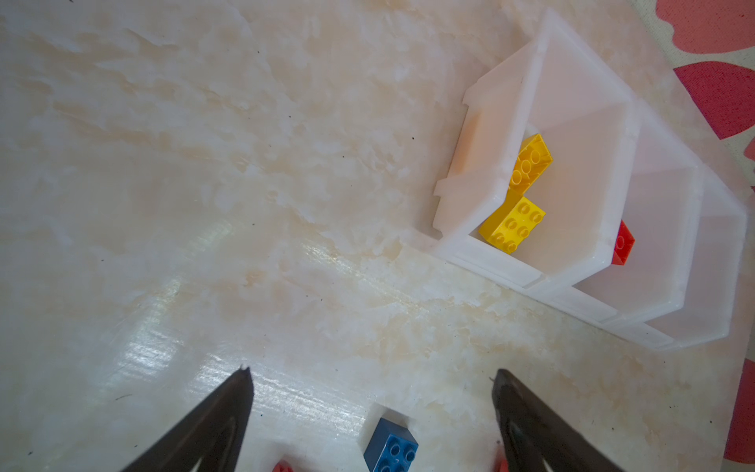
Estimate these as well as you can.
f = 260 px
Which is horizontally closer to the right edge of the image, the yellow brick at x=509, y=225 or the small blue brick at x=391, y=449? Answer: the yellow brick
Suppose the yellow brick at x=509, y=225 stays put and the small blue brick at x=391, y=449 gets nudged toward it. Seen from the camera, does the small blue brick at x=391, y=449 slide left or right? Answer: right
